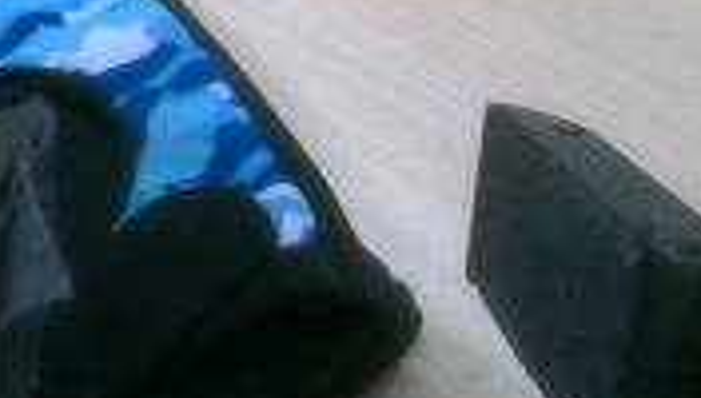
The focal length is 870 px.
Find which of pixel (555, 276) and pixel (129, 17) lies farther from the camera. pixel (129, 17)
Find which of pixel (471, 5) and pixel (296, 228) lies farther from the camera. pixel (471, 5)
Find which of pixel (575, 368) and pixel (177, 157) lies farther from the camera. pixel (177, 157)
For this image, determine the depth of pixel (507, 364). Answer in cm. Digits only. 14.0
